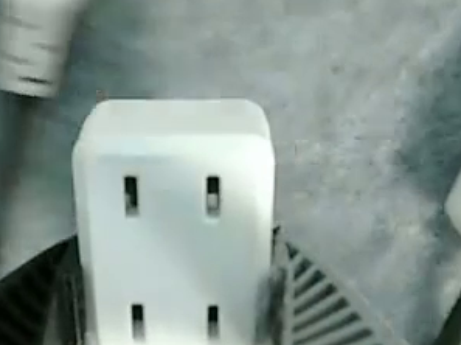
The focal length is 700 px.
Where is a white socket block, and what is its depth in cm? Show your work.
Pixel: (171, 173)
Edge pixels: (81, 257), (270, 257)
Size in the image = 270 - 81 = 189 px
Real size ~ 3.3 cm
Distance = focal length * real size / size in the image = 700 * 3.3 / 189 = 12.2 cm
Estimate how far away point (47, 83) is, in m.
0.185
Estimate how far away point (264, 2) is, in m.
0.178
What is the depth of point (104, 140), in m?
0.115
